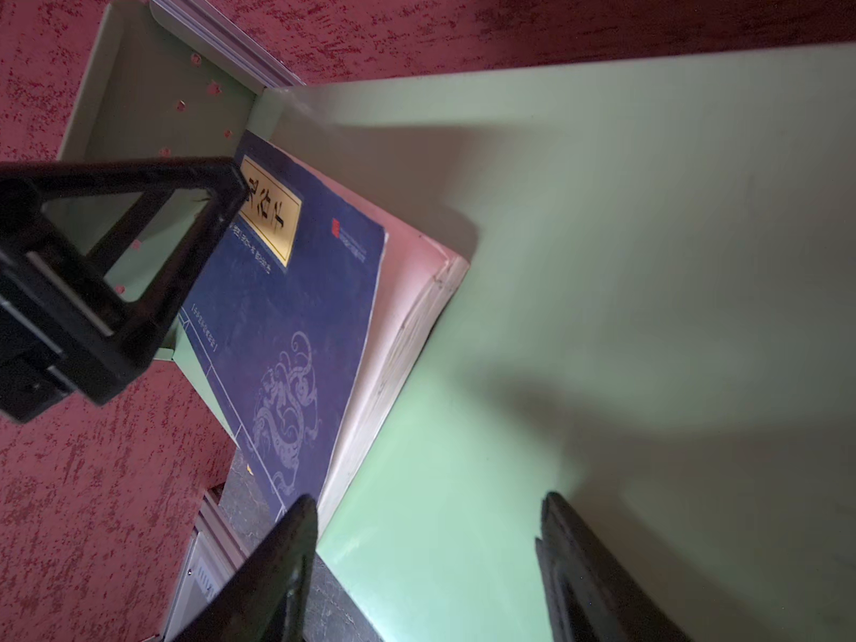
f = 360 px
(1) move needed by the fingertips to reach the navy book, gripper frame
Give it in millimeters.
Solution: left: 70mm, up: 14mm and forward: 89mm
